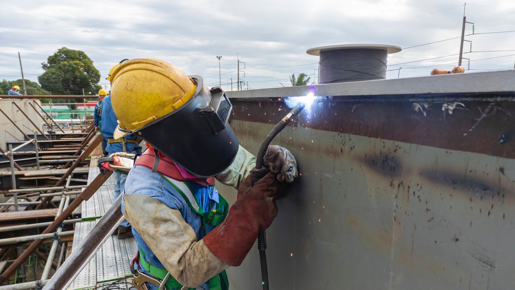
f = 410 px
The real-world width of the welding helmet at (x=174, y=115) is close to 242 mm.
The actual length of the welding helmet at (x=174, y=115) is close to 431 mm.
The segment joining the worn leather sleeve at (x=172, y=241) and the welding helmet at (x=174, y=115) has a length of 359 mm.
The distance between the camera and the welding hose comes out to 1211 mm.
